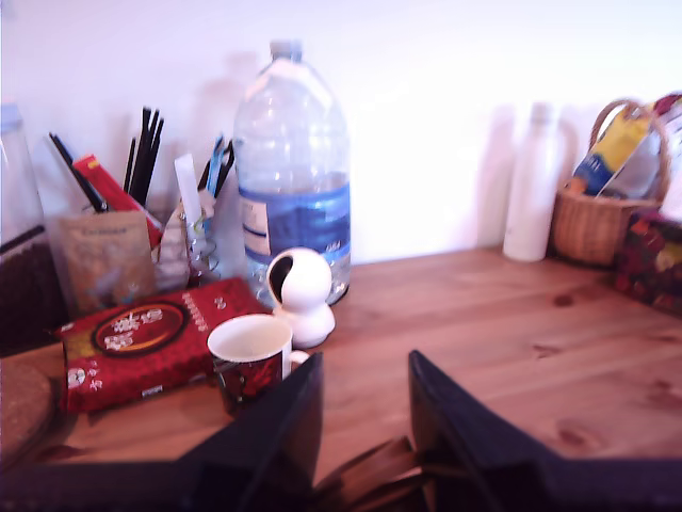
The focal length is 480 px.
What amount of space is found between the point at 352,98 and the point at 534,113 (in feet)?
0.90

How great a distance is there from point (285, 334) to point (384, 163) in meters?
0.38

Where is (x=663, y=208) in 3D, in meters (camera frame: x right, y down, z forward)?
(0.433, -0.071, 0.656)

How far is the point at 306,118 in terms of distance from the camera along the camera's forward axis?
0.56 metres

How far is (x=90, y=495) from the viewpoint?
0.183 ft

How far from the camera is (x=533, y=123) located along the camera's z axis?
72.4 centimetres

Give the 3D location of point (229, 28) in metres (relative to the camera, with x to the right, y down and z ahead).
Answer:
(-0.142, -0.288, 0.600)

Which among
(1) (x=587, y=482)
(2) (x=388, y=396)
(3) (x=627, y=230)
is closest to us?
(1) (x=587, y=482)

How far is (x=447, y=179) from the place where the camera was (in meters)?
0.79

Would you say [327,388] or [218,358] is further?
[327,388]

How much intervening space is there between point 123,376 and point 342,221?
0.31 meters

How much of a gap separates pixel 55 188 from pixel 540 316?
649 mm

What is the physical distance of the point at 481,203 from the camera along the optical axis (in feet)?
2.73

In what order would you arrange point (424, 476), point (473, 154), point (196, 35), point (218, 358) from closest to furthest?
1. point (424, 476)
2. point (218, 358)
3. point (196, 35)
4. point (473, 154)

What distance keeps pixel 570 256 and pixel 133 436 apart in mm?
676

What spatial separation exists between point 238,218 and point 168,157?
0.12 m

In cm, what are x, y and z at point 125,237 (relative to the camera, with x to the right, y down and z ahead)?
(-26.1, -2.8, 57.5)

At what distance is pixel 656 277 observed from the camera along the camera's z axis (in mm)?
647

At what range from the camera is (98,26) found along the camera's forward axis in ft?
1.83

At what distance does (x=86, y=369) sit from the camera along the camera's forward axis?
1.558 feet

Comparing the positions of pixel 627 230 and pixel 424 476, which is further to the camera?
pixel 627 230

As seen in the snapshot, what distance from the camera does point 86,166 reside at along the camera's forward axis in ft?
1.71

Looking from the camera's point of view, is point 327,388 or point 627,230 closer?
point 327,388
